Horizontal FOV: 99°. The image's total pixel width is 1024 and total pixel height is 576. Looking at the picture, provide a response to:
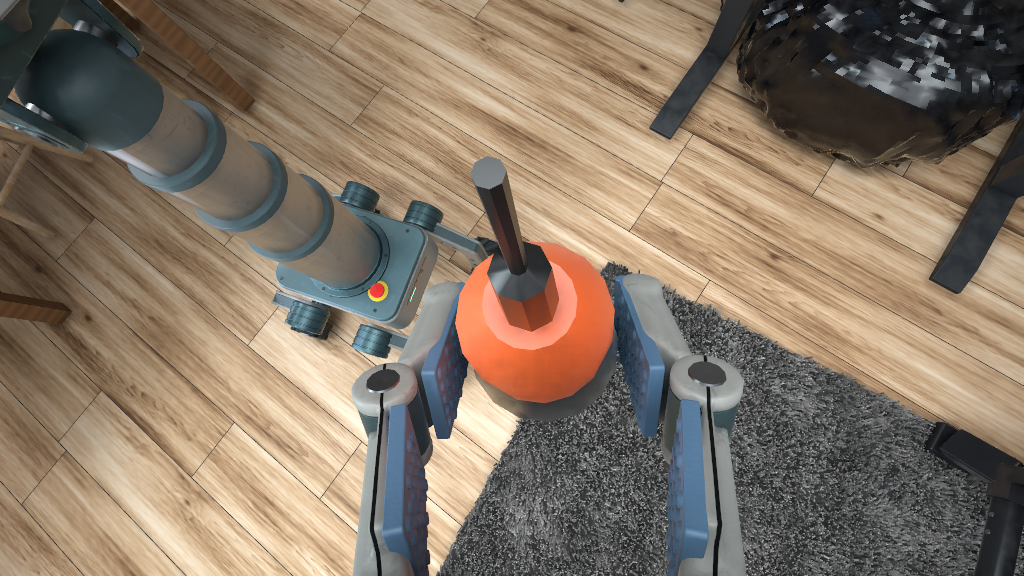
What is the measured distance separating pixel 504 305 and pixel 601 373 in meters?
0.069

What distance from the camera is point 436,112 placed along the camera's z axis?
5.047ft

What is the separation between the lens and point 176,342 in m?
1.438

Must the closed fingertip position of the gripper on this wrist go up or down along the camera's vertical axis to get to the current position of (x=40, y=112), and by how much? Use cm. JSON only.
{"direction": "up", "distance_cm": 17.8}

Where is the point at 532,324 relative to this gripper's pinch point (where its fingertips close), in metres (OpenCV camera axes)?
(-0.006, -0.008, -0.068)

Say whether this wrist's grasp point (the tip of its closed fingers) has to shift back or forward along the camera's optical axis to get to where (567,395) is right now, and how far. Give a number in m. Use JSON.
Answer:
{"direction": "back", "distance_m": 0.035}

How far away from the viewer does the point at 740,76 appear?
1343 mm

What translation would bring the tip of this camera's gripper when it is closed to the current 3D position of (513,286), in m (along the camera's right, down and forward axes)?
(-0.009, -0.014, -0.083)

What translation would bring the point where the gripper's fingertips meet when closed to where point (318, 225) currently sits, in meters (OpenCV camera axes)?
(-0.344, -0.122, 0.624)

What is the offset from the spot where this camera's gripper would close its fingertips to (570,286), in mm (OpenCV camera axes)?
(1, -14, -62)

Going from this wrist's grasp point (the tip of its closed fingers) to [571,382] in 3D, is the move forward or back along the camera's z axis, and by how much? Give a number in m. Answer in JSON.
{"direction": "back", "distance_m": 0.053}

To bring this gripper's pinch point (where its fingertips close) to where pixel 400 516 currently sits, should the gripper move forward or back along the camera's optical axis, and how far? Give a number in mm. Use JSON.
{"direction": "back", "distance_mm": 61}

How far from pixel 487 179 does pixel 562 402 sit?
3.70 inches

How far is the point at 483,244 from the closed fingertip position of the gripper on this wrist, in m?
1.177

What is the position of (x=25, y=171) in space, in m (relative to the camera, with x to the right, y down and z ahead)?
(-1.837, -0.440, 1.657)

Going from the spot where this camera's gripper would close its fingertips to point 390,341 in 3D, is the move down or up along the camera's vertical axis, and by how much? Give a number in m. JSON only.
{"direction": "down", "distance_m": 0.114}

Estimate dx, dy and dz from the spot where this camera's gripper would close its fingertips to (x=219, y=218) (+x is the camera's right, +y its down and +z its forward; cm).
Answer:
(-43.2, -11.5, 49.9)

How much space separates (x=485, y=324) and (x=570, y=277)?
1.6 centimetres

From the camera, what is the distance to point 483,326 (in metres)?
0.075

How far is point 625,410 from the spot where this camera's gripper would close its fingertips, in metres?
1.204
